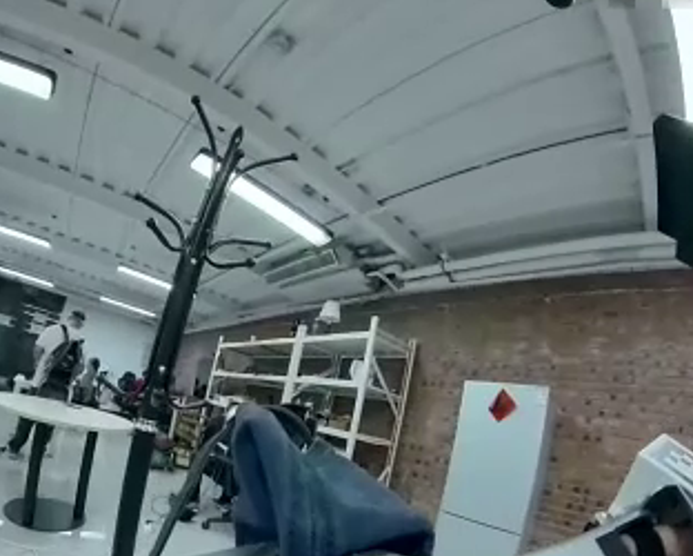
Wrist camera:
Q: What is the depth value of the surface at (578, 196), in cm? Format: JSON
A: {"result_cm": 232.7}
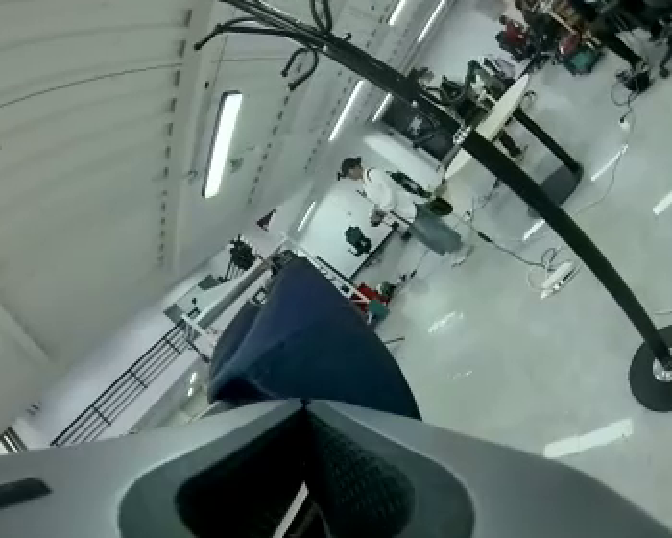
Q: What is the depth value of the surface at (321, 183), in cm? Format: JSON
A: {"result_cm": 496.2}
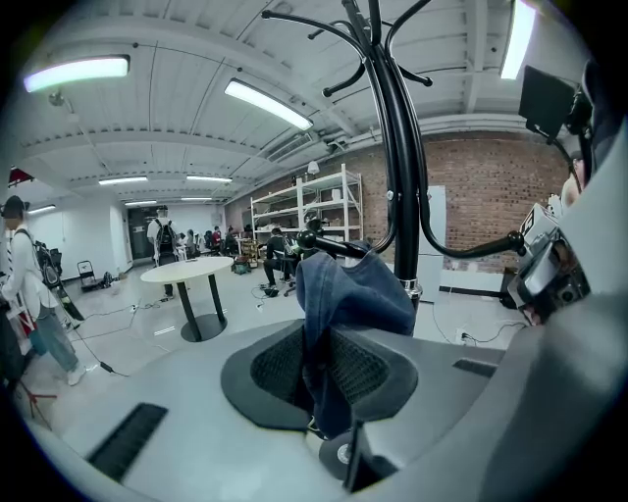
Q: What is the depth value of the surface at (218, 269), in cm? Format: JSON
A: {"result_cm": 119.3}
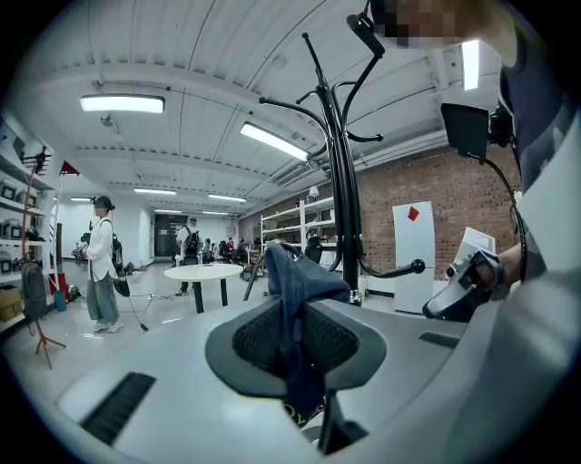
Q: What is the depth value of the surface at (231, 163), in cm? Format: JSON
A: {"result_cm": 288.4}
